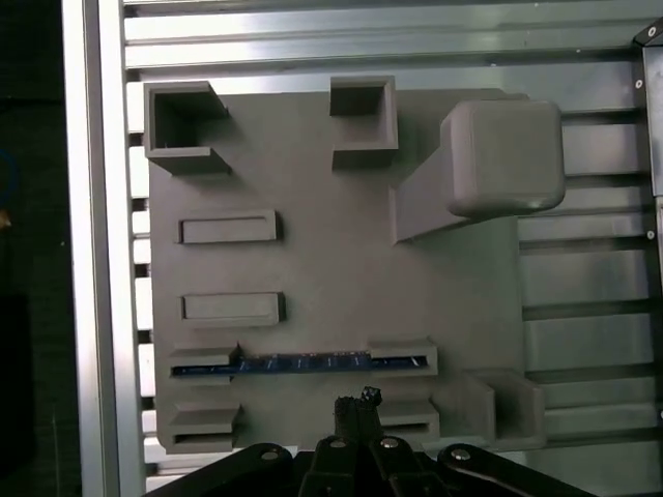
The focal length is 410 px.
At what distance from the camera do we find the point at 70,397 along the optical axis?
1.048 metres

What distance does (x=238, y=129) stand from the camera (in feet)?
0.796

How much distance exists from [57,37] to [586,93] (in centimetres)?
131.0

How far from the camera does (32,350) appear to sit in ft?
3.438

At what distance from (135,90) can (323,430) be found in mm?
233

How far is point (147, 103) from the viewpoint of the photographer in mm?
204

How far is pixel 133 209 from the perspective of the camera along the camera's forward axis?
249 mm

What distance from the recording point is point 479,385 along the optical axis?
0.215m

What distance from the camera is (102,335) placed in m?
0.245

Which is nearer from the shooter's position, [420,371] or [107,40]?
[420,371]

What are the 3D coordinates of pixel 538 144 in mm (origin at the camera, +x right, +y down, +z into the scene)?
(53, -28, 104)

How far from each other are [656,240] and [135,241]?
0.316 metres

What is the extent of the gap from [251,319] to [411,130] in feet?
0.474

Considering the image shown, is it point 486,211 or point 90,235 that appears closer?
point 486,211

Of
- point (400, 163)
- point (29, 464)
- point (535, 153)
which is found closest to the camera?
point (535, 153)

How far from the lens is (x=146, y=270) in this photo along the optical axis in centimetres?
24.7

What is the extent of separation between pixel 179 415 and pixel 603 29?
1.138ft

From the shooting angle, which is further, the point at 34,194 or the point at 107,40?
the point at 34,194

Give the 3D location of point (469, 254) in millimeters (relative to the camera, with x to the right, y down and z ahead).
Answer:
(83, 0, 244)

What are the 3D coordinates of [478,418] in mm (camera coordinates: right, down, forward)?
(79, 88, 217)

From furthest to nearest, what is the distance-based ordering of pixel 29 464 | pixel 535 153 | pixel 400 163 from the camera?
pixel 29 464 > pixel 400 163 > pixel 535 153

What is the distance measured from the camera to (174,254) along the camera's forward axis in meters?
0.240

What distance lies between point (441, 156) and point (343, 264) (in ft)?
0.431
